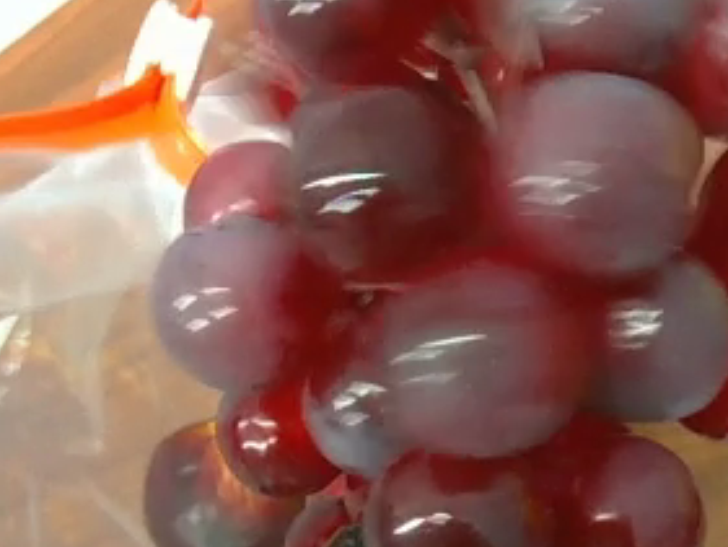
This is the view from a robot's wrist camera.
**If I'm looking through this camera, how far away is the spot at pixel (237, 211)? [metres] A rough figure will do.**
approx. 0.12 metres

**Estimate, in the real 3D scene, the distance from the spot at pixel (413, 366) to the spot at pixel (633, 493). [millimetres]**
approx. 28 millimetres

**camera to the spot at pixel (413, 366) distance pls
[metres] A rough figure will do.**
approx. 0.10 metres

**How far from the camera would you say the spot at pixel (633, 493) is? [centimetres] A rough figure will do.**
approx. 11 centimetres

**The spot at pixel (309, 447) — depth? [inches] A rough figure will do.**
approx. 5 inches

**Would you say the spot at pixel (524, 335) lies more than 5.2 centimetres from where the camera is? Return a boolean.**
true

